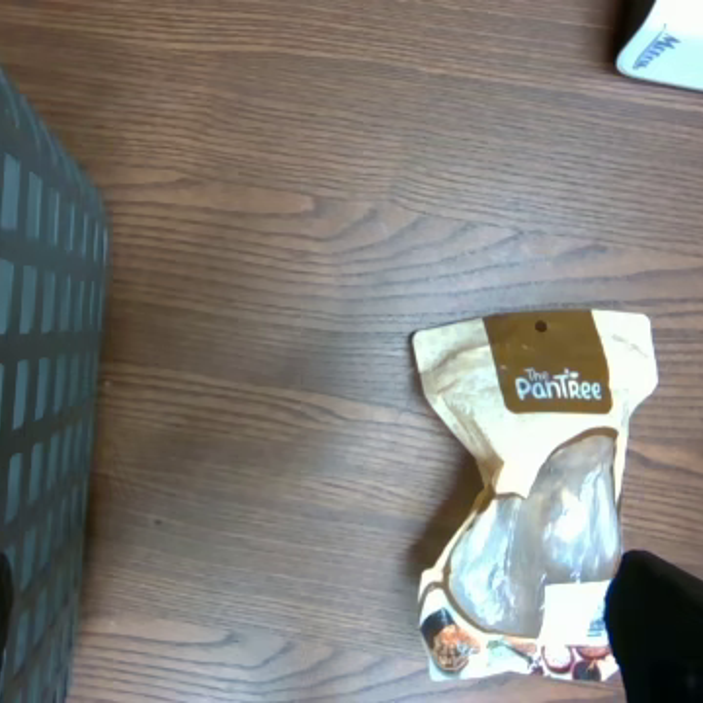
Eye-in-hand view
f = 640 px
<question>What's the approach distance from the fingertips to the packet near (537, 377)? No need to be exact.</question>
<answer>The packet near (537, 377) is 10 inches ahead.</answer>
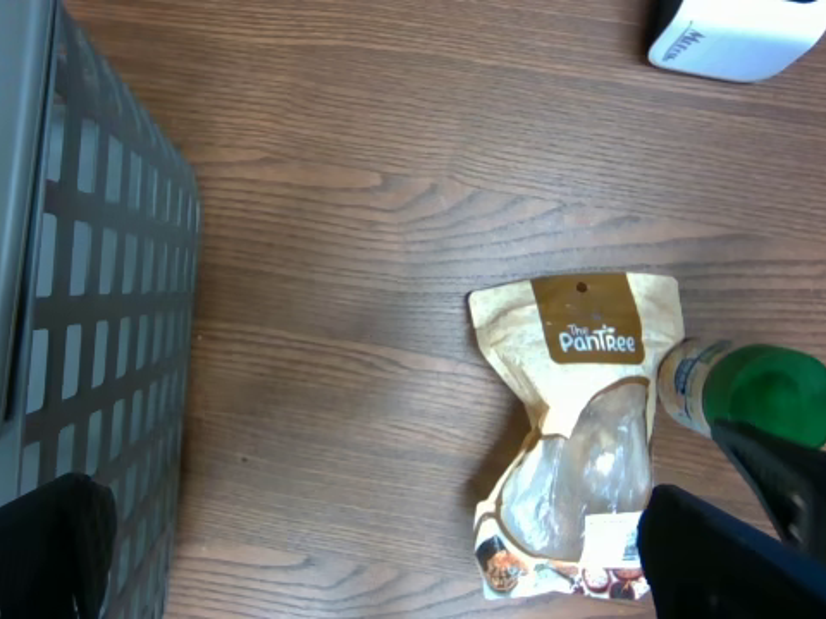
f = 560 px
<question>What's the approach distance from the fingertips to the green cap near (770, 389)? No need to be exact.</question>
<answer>The green cap near (770, 389) is 8 inches ahead.</answer>
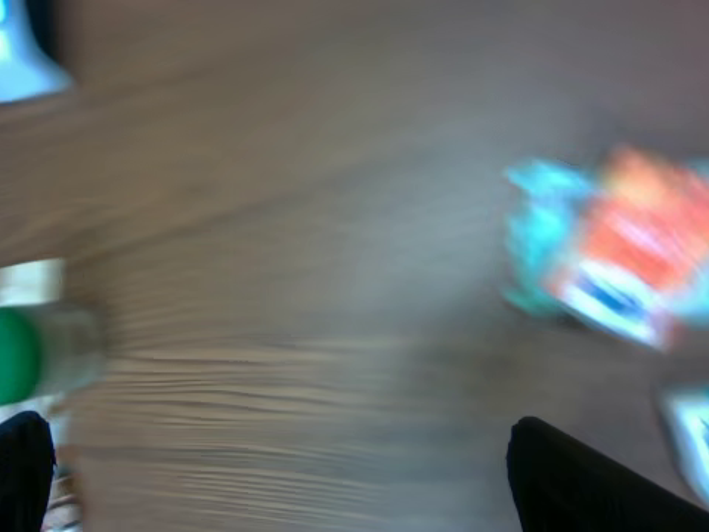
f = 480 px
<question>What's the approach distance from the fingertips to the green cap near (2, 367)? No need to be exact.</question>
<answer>The green cap near (2, 367) is 7 inches ahead.</answer>
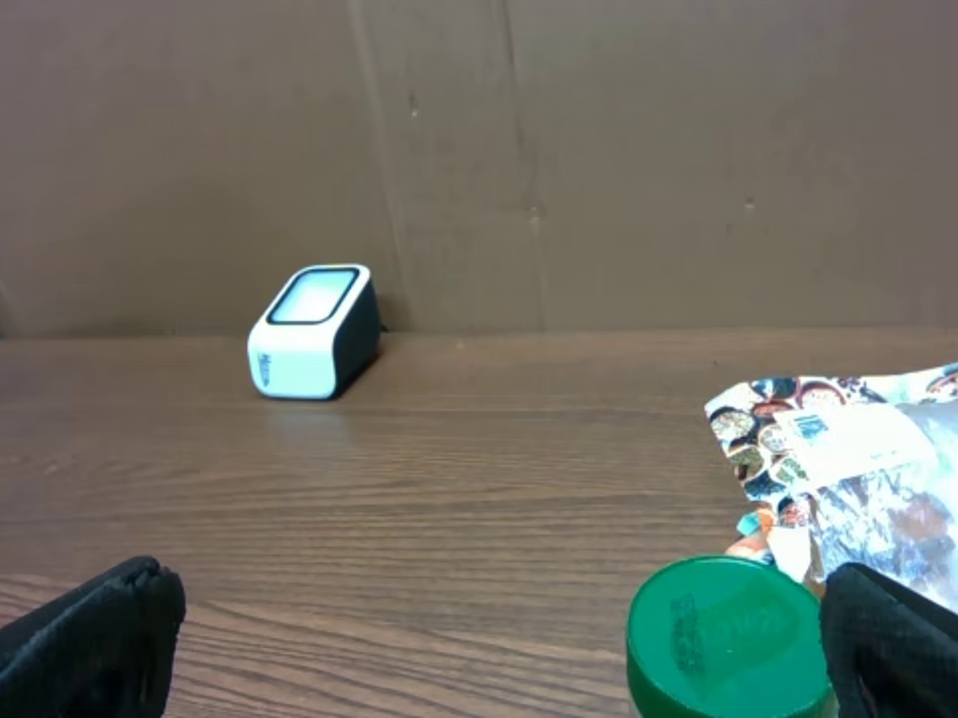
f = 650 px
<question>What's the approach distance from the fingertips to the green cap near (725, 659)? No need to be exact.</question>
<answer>The green cap near (725, 659) is 3 inches ahead.</answer>
